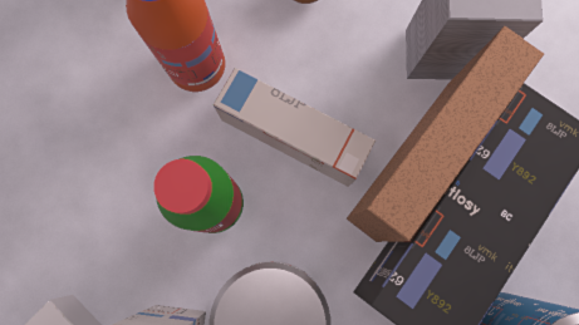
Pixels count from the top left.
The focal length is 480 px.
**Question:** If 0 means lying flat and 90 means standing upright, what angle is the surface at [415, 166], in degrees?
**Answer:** 0 degrees

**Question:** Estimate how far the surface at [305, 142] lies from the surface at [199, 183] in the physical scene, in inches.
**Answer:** 3.9 in

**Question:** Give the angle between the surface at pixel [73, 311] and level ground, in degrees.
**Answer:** 90 degrees

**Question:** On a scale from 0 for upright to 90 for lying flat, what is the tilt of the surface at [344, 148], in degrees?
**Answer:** 90 degrees

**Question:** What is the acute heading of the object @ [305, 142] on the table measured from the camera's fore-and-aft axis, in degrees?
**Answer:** 61 degrees

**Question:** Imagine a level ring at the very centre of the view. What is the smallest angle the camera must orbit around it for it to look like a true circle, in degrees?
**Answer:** 10 degrees

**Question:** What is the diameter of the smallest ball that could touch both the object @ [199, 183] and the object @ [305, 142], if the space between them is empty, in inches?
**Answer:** 1.5 in

